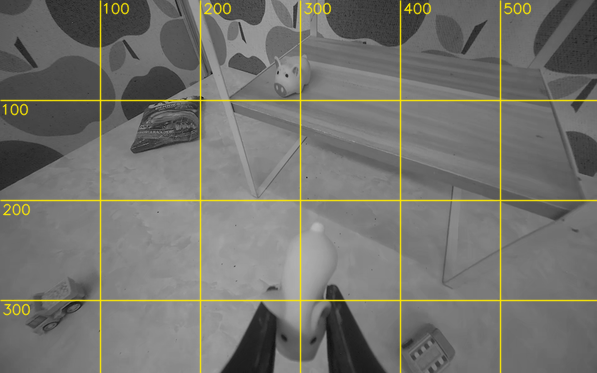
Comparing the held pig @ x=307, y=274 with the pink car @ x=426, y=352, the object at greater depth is the pink car.
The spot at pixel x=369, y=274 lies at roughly 10.3 inches from the camera.
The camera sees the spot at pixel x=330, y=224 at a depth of 12.1 inches.
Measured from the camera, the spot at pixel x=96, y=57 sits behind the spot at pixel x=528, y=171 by 12.5 inches.
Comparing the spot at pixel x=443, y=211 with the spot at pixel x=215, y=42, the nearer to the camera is the spot at pixel x=443, y=211.
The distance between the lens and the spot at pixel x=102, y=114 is 20.2 inches.
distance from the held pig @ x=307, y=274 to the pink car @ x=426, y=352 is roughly 7.4 inches
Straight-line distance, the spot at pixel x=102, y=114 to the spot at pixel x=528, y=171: 29.8 inches.
